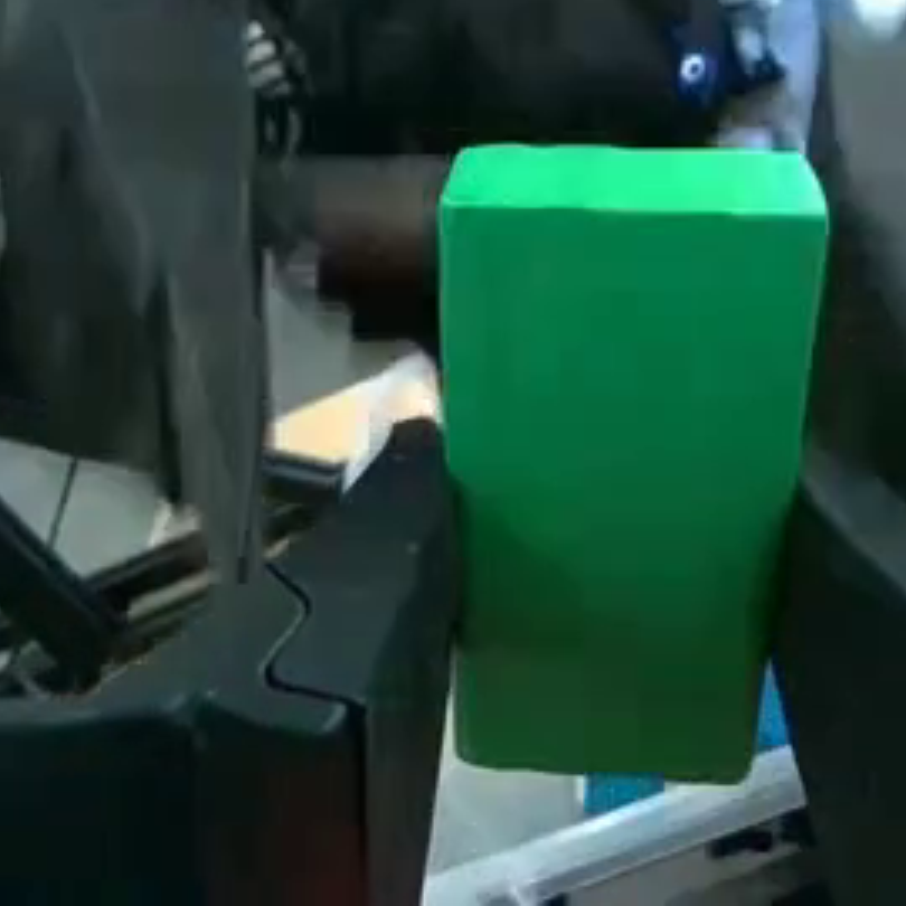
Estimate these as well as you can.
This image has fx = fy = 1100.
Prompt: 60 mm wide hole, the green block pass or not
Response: yes

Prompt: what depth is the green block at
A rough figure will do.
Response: roughly 82 mm

